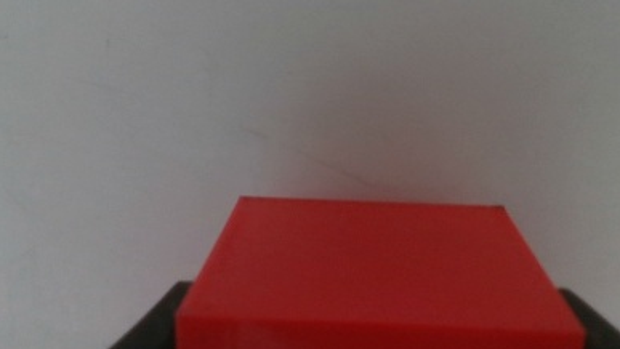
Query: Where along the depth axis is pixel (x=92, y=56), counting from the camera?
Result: From the viewpoint of this photo, pixel (x=92, y=56) is 14.9 centimetres away.
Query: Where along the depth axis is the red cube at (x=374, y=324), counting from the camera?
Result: From the viewpoint of this photo, the red cube at (x=374, y=324) is 9.5 centimetres away.
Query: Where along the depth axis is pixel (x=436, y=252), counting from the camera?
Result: From the viewpoint of this photo, pixel (x=436, y=252) is 12.4 centimetres away.
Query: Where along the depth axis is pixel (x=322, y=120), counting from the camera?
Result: From the viewpoint of this photo, pixel (x=322, y=120) is 15.0 centimetres away.
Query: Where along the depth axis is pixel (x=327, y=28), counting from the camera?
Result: From the viewpoint of this photo, pixel (x=327, y=28) is 14.7 centimetres away.
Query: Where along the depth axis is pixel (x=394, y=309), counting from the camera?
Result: From the viewpoint of this photo, pixel (x=394, y=309) is 9.9 centimetres away.
